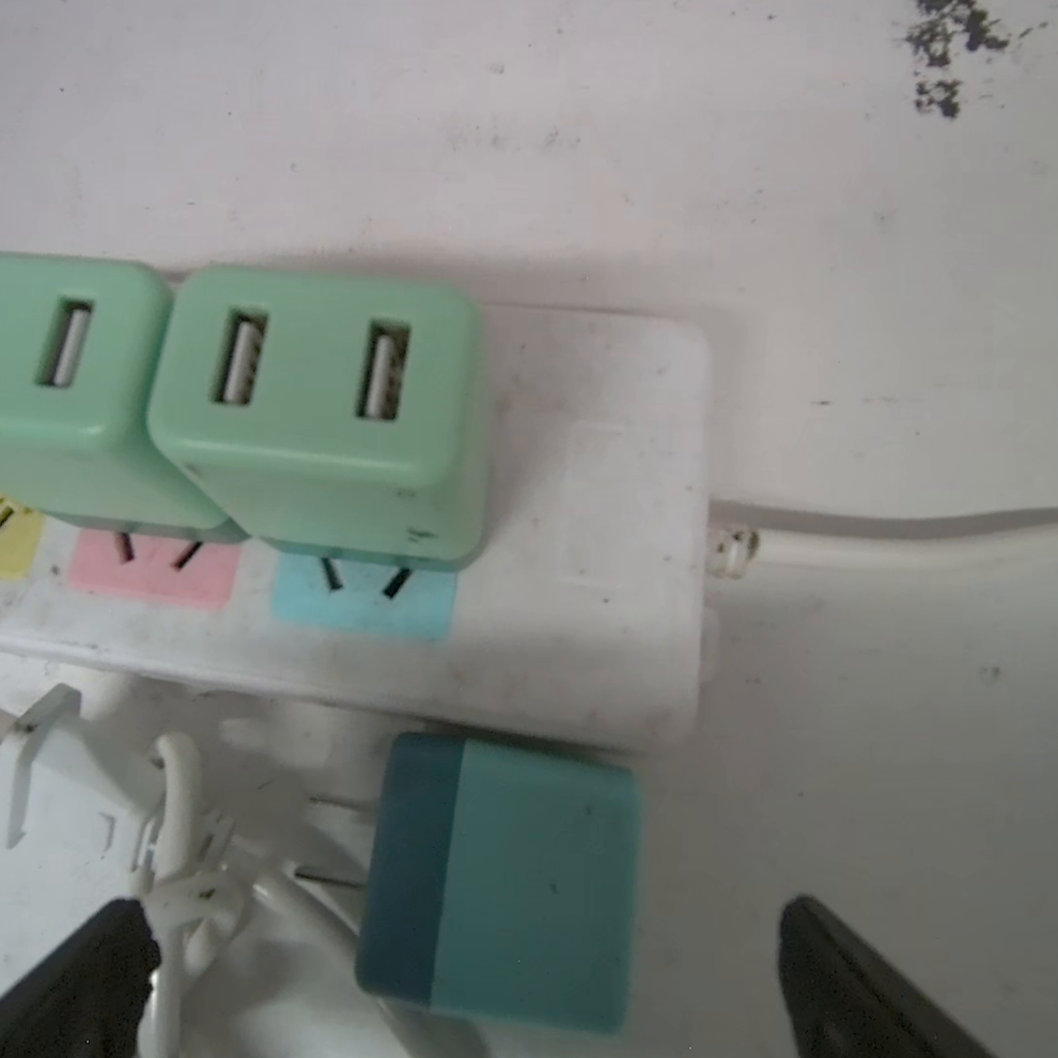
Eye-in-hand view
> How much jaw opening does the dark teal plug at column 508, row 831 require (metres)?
About 0.044 m.
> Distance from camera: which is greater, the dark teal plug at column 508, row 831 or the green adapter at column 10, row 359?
The dark teal plug.
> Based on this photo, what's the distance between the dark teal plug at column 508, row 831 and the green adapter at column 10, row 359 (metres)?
About 0.099 m.
